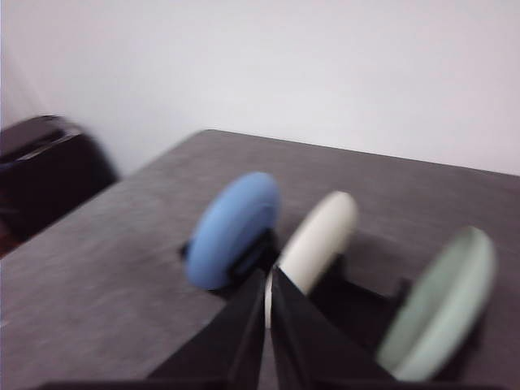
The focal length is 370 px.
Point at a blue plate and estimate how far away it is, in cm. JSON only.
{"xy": [244, 210], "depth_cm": 49.6}
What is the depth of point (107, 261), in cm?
73.0
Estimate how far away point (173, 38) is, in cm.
101.9
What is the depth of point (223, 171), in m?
0.925
